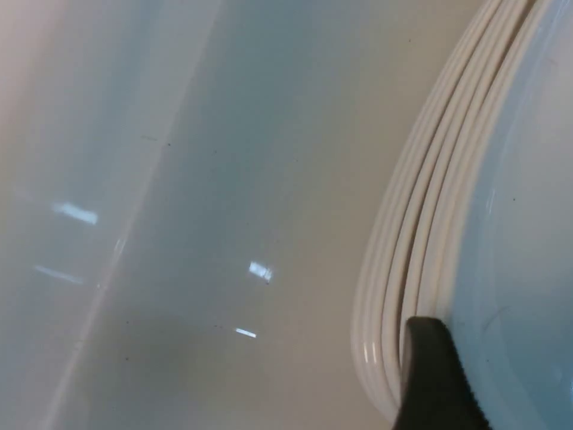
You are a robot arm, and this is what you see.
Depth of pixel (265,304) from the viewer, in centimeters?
Around 20.2 cm
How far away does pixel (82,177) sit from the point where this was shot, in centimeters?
Around 18.9 cm
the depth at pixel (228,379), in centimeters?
Around 19.3 cm
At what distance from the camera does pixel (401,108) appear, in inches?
Around 9.2 in
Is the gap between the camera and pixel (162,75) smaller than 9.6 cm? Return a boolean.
False
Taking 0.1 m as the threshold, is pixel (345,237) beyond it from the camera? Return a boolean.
True
